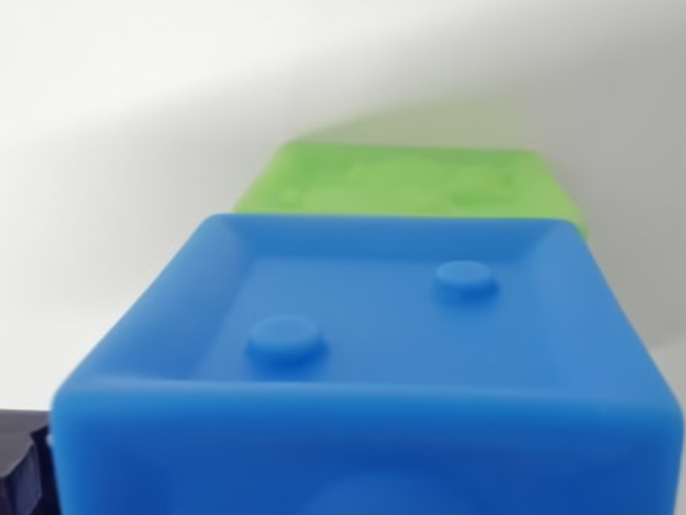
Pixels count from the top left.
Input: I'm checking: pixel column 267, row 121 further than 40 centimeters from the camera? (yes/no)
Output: no
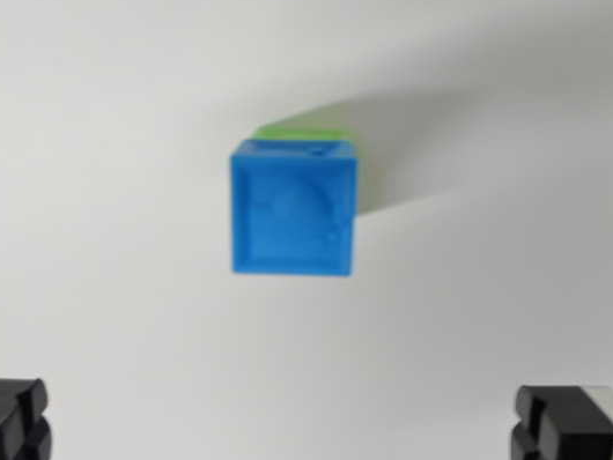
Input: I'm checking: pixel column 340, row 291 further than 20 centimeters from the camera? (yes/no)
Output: yes
